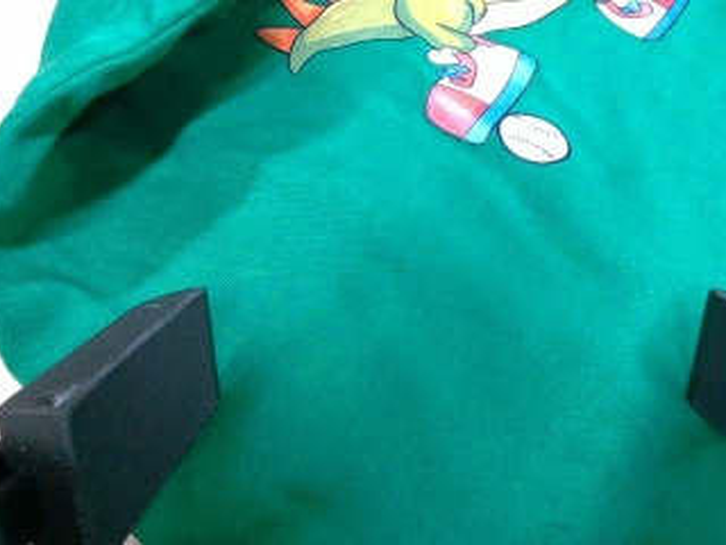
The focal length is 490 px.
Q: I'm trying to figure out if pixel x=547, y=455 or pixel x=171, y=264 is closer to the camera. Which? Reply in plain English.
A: Between pixel x=547, y=455 and pixel x=171, y=264, the lens is nearest to pixel x=547, y=455.
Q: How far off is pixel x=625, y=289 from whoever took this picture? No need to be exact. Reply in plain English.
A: The distance from the camera to pixel x=625, y=289 is 4 inches.
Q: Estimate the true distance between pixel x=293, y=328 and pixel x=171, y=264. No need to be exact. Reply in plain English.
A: The actual distance between pixel x=293, y=328 and pixel x=171, y=264 is close to 1 inch.
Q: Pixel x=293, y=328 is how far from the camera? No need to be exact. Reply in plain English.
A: The z-distance from the camera to pixel x=293, y=328 is 4 inches.
